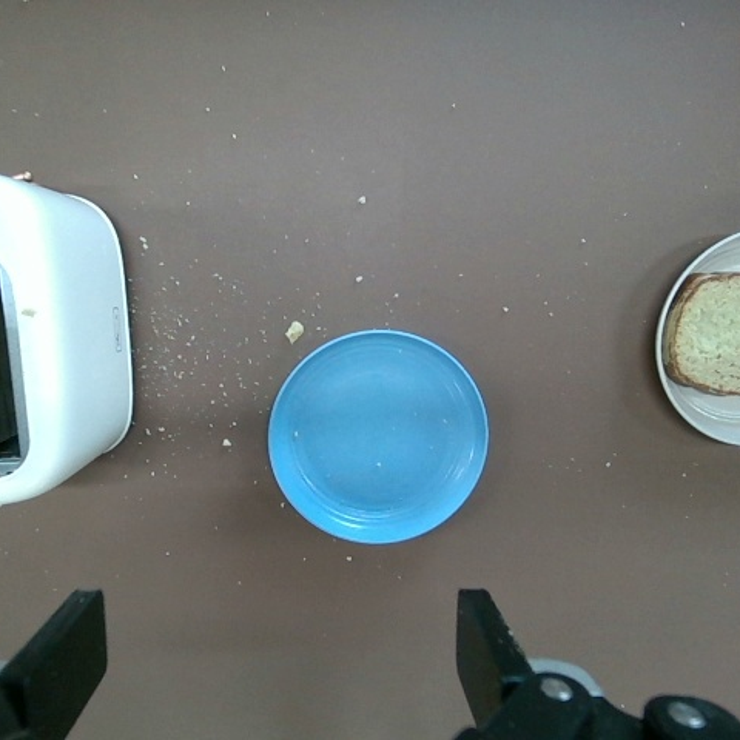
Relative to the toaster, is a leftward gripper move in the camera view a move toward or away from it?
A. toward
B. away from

A.

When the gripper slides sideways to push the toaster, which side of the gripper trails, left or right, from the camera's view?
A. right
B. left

A.

